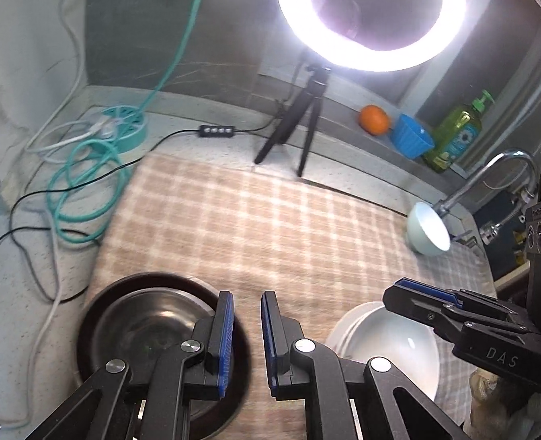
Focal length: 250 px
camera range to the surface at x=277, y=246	13 inches
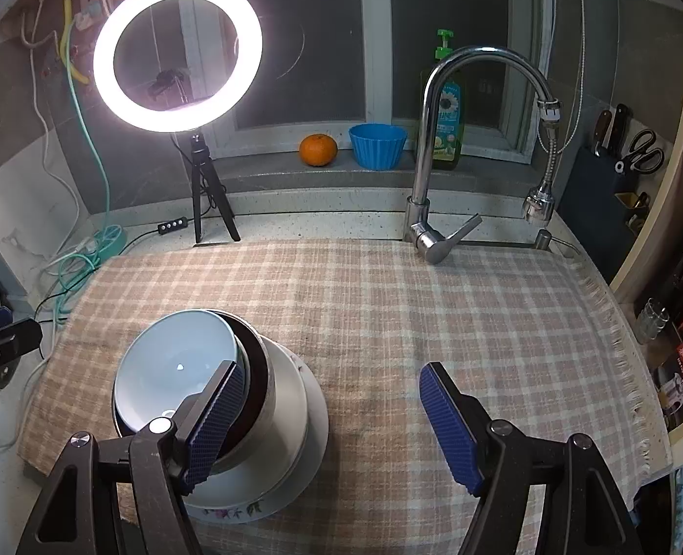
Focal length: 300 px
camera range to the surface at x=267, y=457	8 inches
